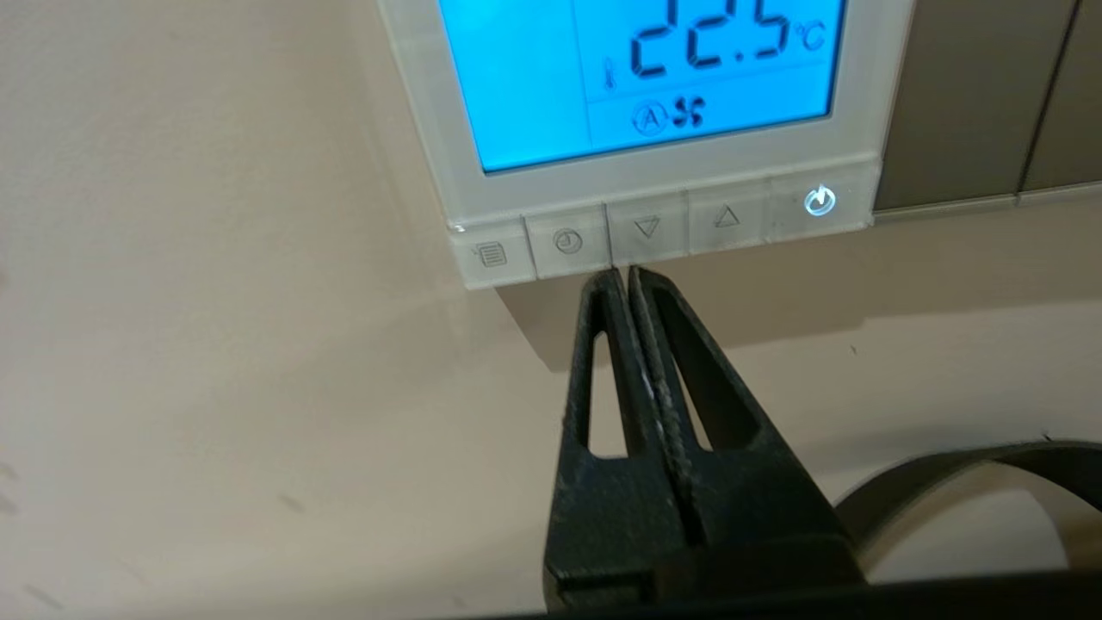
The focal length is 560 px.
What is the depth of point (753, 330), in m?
0.150
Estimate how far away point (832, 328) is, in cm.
15.1
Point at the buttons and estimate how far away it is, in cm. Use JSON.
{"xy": [646, 228], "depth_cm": 11.0}
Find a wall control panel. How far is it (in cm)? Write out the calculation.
Position in the image: (447, 113)
Edges: (423, 144), (885, 144)
Size in pixels = 885 - 423 = 462 px
True size ~ 8.4 cm
Depth = focal length * true size / size in pixels = 560 * 8.4 / 462 = 10.2 cm
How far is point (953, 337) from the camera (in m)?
0.155
